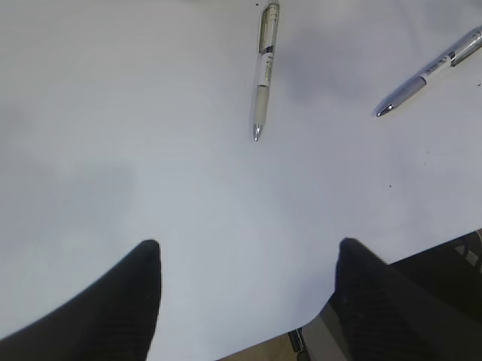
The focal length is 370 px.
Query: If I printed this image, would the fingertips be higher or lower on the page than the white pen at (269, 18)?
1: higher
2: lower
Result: 2
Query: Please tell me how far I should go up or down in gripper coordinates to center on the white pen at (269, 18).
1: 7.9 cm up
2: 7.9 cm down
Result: 1
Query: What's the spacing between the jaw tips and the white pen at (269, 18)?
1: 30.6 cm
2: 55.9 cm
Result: 1
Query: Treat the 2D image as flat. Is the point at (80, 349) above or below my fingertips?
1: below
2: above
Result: 1
